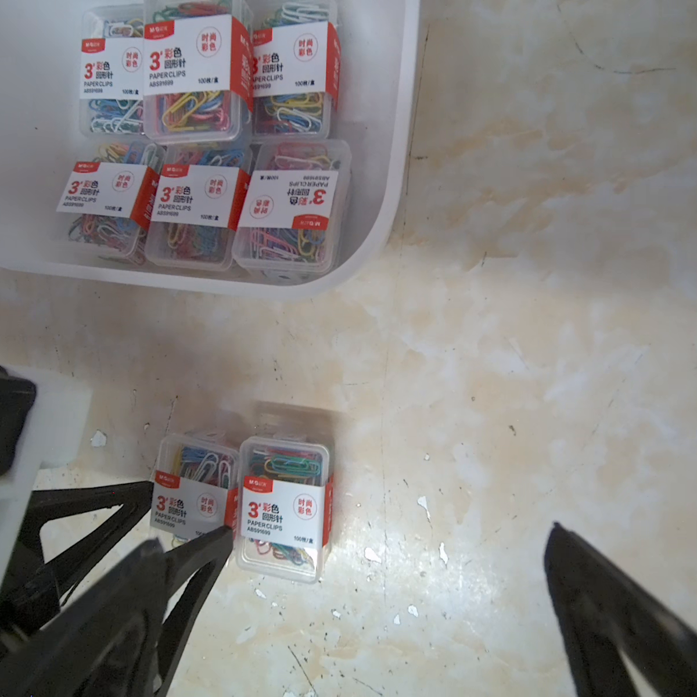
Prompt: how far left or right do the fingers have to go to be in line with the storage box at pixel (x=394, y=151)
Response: Right by 1.3cm.

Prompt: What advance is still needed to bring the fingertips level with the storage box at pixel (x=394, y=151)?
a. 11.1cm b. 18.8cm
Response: a. 11.1cm

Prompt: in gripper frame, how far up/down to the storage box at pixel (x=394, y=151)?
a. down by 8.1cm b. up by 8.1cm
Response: b. up by 8.1cm

